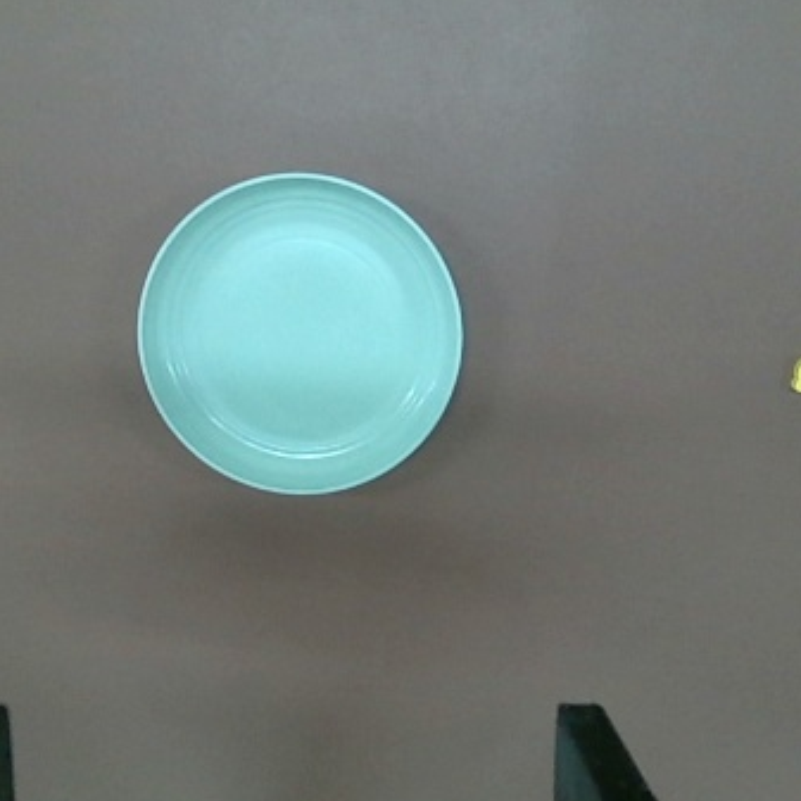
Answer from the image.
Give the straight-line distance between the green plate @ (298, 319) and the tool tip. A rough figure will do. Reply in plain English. It's 43 cm.
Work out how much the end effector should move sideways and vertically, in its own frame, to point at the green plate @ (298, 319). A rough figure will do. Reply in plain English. The gripper should go 2 cm left and 6 cm up.
